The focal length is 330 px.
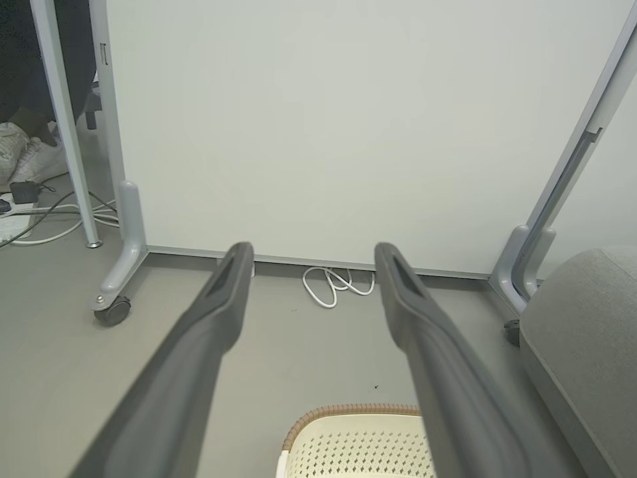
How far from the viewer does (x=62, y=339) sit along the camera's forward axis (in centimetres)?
62.8

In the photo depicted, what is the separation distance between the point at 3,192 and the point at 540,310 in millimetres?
1521

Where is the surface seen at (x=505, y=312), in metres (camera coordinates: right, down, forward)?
(0.512, 0.201, 0.878)

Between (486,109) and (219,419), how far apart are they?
77.1 cm

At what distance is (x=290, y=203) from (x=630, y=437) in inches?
26.88

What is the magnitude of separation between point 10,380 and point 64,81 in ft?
2.02

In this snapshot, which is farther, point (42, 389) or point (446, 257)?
point (446, 257)

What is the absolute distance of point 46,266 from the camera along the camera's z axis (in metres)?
0.79

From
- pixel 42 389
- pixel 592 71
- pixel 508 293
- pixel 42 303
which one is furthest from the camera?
pixel 508 293

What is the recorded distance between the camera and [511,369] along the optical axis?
2.355 ft

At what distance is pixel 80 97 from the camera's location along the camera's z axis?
0.99m

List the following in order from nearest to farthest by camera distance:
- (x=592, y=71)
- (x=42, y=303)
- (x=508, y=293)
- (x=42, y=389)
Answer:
(x=42, y=389) < (x=592, y=71) < (x=42, y=303) < (x=508, y=293)

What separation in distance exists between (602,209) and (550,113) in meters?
0.33

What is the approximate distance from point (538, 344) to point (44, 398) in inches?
34.47

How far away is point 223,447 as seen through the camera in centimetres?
51.3

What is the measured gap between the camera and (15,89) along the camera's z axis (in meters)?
1.05

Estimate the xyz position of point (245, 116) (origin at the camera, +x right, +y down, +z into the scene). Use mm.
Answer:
(-145, -244, 638)

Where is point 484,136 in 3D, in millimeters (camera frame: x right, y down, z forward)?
(356, -221, 679)

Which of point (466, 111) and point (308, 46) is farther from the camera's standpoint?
point (466, 111)

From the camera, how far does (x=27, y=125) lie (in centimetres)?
107.7

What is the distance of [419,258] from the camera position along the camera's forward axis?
0.85 metres

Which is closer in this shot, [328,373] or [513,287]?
[328,373]

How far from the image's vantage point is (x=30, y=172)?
1088 mm
